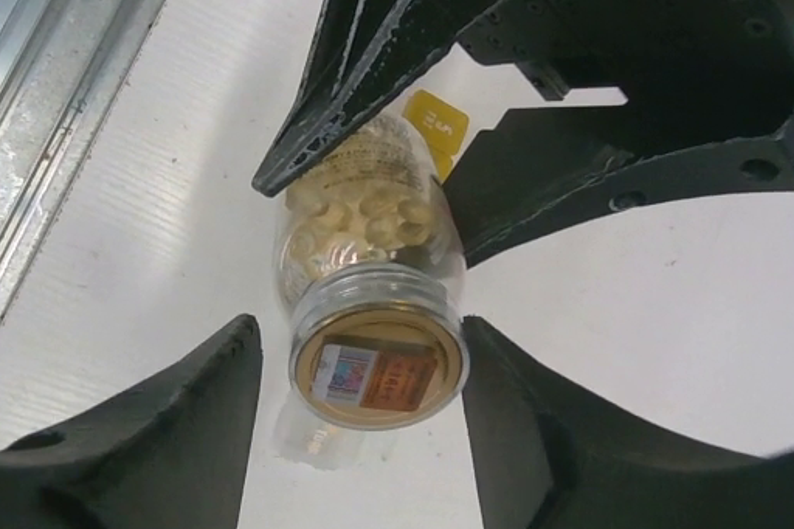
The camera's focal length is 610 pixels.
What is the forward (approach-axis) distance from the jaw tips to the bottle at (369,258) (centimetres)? 0.8 centimetres
